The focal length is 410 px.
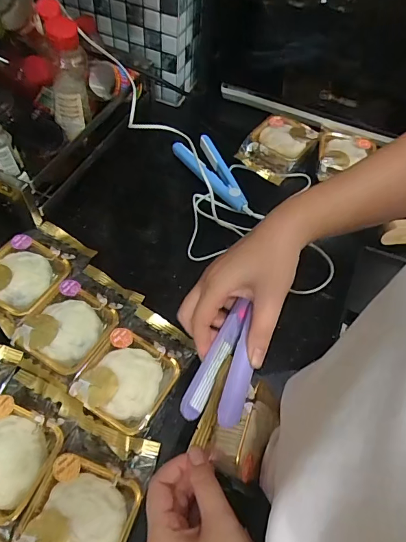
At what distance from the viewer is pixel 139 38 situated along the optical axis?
2.204ft

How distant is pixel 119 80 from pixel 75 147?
0.120 metres

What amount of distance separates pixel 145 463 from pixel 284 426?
0.161 metres

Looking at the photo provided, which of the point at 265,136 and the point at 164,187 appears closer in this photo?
the point at 265,136

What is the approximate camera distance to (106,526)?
354 millimetres

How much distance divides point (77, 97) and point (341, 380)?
45.4cm

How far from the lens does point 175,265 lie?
86.5cm

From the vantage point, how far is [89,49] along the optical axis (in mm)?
614

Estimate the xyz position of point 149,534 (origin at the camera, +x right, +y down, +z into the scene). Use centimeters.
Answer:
(-3.7, 18.6, 28.9)

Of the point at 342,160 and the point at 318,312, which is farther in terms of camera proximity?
the point at 342,160

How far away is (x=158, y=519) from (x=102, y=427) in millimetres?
137

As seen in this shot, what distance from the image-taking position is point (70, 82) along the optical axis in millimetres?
507

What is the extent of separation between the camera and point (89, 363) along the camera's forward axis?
431mm

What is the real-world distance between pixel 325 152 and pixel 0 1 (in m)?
0.515

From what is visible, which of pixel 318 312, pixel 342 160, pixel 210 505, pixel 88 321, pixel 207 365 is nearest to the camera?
pixel 210 505

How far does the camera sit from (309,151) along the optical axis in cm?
65.0

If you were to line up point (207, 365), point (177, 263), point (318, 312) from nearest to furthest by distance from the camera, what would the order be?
point (207, 365)
point (318, 312)
point (177, 263)

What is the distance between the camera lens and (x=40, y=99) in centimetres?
56.7

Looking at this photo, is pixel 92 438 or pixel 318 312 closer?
pixel 92 438

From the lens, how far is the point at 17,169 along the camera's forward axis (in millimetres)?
504

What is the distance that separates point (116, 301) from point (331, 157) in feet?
1.322

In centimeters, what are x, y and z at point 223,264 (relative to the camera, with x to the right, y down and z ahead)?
(1.7, -0.6, 35.1)

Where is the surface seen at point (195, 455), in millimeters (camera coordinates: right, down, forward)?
(-6, 145, 323)
